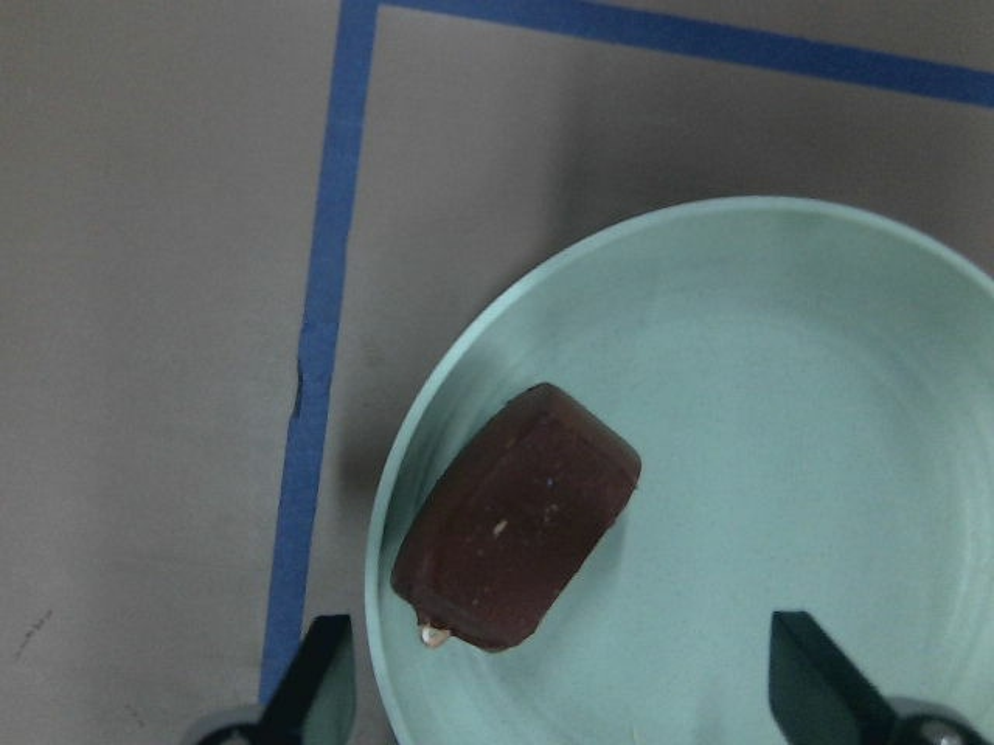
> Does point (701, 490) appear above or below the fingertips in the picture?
Above
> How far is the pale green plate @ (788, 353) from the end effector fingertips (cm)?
Approximately 10.3 cm
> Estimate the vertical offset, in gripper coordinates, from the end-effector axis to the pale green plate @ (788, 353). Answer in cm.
Up by 5.9 cm
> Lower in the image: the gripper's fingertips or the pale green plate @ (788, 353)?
The gripper's fingertips
